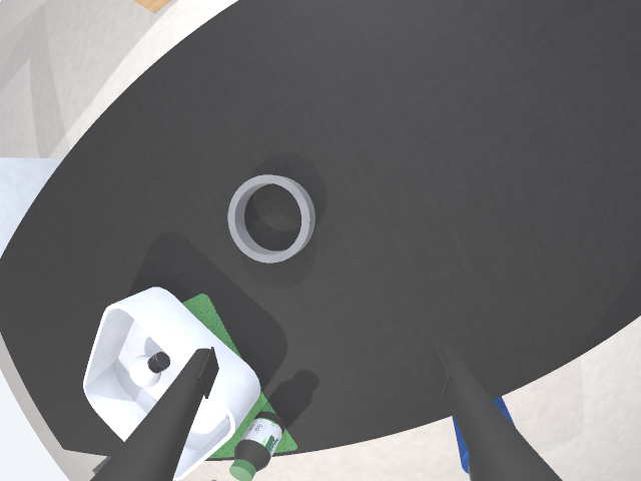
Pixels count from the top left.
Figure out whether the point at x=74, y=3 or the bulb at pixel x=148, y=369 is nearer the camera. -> The closer one is the bulb at pixel x=148, y=369.
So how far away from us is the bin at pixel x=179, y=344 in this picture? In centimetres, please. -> Depth: 33.3 centimetres.
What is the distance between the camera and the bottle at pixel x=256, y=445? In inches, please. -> Approximately 12.7 inches.
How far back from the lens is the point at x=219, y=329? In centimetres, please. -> I'd say 38.5 centimetres.
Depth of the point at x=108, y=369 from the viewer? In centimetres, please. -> Roughly 43.4 centimetres.
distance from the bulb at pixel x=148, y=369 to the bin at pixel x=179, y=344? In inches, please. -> ~4.3 inches
